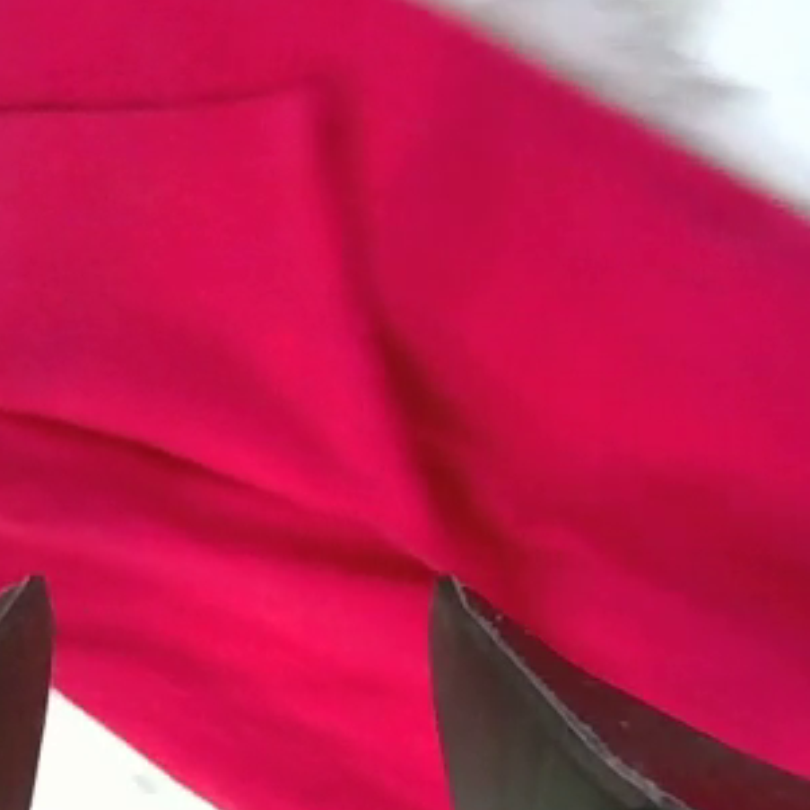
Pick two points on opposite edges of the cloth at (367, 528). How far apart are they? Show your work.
Physical size: about 19.2 cm
Edges: (212, 800), (607, 111)
Apparent size = sqrt((607 - 212)^2 + (800 - 111)^2) = 794 px
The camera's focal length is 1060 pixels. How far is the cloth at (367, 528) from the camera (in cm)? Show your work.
Depth = focal length * physical size / apparent size = 1060 * 19.2 / 794 = 25.6 cm
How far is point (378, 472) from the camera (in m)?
0.241
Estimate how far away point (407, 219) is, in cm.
23.0
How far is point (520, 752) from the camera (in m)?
0.102
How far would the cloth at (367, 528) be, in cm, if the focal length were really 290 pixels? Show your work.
Depth = focal length * physical size / apparent size = 290 * 19.2 / 794 = 7.0 cm
